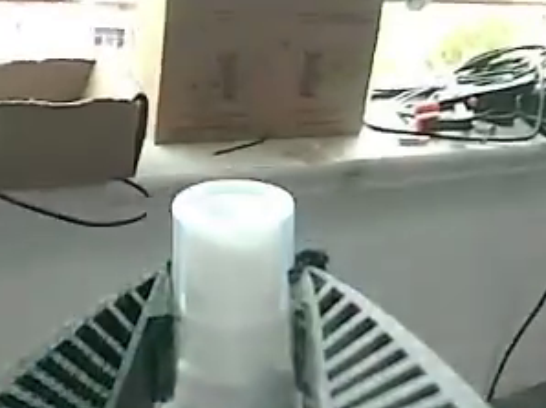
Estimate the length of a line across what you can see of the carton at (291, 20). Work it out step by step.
Actual size ~ 17.5 cm
Opposite edges: (139, 6), (378, 28)
Size in pixels = sqrt((378 - 139)**2 + (28 - 6)**2) = 240 px
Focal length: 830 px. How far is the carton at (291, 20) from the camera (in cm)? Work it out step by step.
Depth = focal length * actual size / size in pixels = 830 * 17.5 / 240 = 60.5 cm
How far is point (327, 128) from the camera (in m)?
0.62
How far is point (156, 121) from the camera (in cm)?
56.8
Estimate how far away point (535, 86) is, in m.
0.69
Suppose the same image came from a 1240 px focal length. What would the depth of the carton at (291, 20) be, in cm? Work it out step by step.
Depth = focal length * actual size / size in pixels = 1240 * 17.5 / 240 = 90.4 cm
